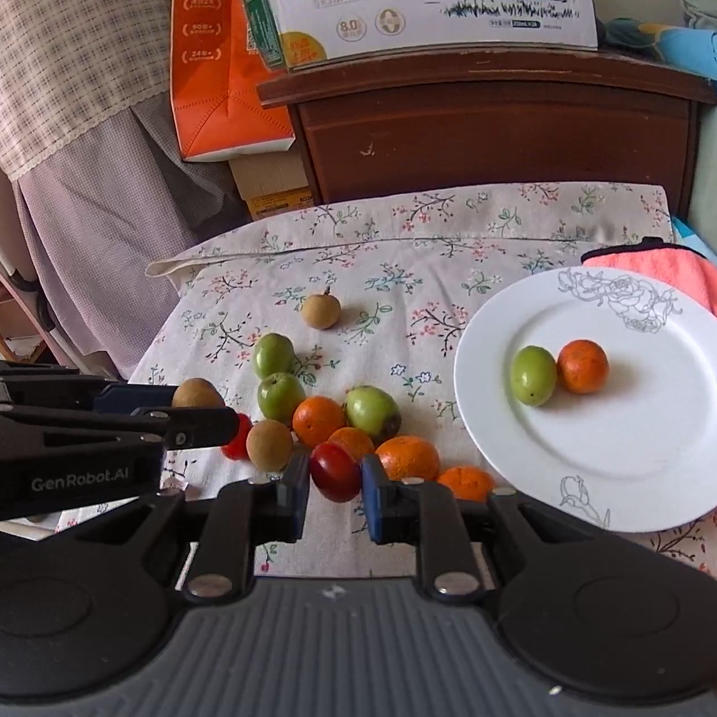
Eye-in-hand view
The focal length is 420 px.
Pushing a blind up over this picture from the bottom, which disappears first: the red cherry tomato seen at (336,473) or the lone stemmed brown fruit seen at (320,310)? Answer in JSON.
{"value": "the red cherry tomato"}

If a hand at the photo's centre retreats from the white plate seen at (676,481), does it go left or right? Answer in JSON.
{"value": "left"}

